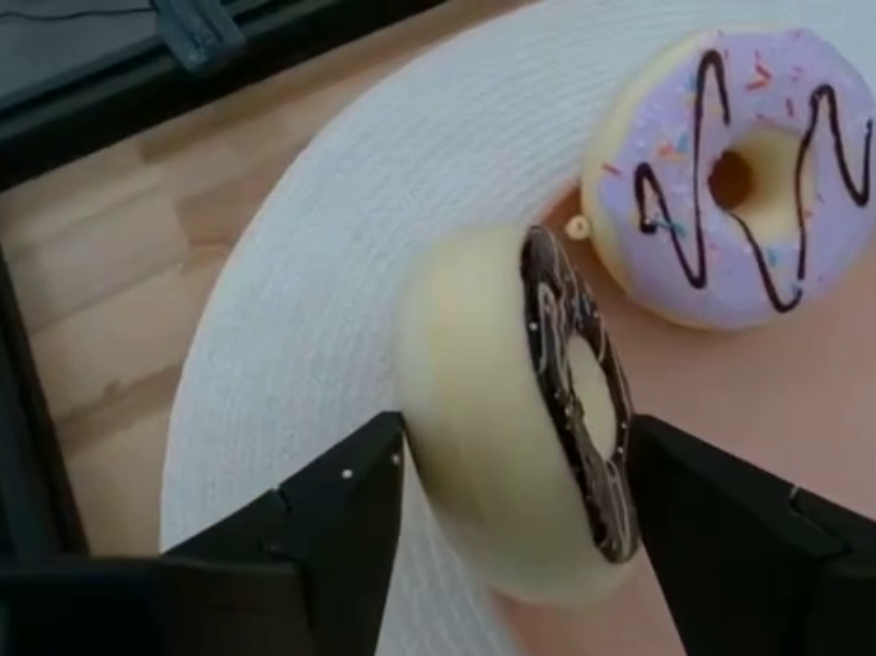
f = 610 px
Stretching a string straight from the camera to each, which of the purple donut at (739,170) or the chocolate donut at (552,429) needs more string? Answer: The purple donut
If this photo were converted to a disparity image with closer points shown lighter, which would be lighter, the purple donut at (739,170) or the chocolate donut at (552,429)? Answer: The chocolate donut
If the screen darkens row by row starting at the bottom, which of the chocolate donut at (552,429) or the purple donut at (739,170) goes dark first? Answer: The chocolate donut
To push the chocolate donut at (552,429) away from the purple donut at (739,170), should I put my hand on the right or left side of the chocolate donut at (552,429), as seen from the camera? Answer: Right
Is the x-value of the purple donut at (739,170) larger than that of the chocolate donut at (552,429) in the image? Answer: Yes
